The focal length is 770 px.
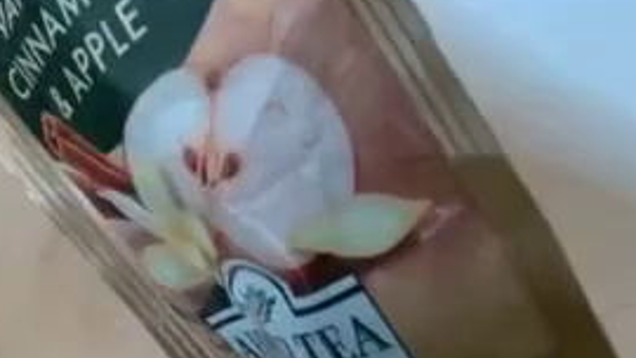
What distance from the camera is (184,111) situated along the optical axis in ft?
0.29

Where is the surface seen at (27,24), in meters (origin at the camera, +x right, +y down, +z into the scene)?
(-0.036, -0.019, 0.092)

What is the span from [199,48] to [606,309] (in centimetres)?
9.4

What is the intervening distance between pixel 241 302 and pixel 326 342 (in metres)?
0.01

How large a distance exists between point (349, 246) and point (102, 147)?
33 millimetres

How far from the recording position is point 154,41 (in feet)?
0.28

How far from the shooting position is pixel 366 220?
83 mm

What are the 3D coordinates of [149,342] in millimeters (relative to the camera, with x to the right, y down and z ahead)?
(-40, 38, 174)

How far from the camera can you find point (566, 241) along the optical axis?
0.14 metres

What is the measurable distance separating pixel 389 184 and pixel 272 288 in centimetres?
1.8

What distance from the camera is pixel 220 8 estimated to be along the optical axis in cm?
8.3

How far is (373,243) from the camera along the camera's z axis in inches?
3.27

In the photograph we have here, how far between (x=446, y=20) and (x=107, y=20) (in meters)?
0.07

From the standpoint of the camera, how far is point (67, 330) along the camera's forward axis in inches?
7.11

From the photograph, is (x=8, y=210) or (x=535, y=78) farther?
(x=8, y=210)

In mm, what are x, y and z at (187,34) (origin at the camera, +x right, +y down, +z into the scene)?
(-15, -16, 85)

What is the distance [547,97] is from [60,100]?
0.08m

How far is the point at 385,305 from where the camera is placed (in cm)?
8.4

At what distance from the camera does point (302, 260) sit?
0.282 feet
